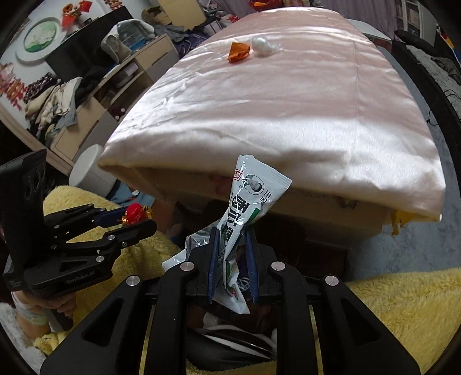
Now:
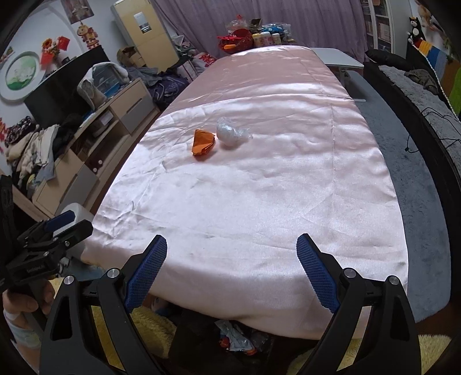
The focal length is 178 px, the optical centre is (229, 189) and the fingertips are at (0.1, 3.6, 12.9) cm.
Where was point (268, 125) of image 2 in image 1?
[297, 45]
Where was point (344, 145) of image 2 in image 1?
[364, 62]
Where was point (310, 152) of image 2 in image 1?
[335, 60]
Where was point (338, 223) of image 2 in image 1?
[364, 97]
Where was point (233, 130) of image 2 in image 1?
[266, 42]
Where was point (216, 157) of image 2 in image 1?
[251, 61]
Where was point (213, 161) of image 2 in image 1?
[247, 63]
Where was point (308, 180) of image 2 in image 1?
[334, 73]
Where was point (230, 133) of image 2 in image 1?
[264, 44]
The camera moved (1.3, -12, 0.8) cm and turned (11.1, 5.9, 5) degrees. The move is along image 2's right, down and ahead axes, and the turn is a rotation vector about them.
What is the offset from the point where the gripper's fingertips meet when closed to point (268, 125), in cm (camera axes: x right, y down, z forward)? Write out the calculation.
Match in image 1: (297, 45)
Lens distortion: too large to triangulate
Depth ~ 28.9 cm
Right of the camera ~ 6.7 cm
Down from the camera ~ -11.2 cm
Offset = (right, down, depth) - fingertips = (6.7, -11.2, 28.9) - (0.1, 3.6, 12.9) = (6.6, -14.8, 16.0) cm
Would the fingertips close on that exact spot? no
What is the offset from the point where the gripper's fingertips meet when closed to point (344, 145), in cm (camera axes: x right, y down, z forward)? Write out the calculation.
Match in image 1: (364, 62)
Lens distortion: too large to triangulate
Depth ~ 21.3 cm
Right of the camera ~ 16.6 cm
Down from the camera ~ -6.4 cm
Offset = (right, down, depth) - fingertips = (16.6, -6.4, 21.3) - (0.1, 3.6, 12.9) = (16.5, -10.0, 8.4) cm
Would the fingertips close on that exact spot? no
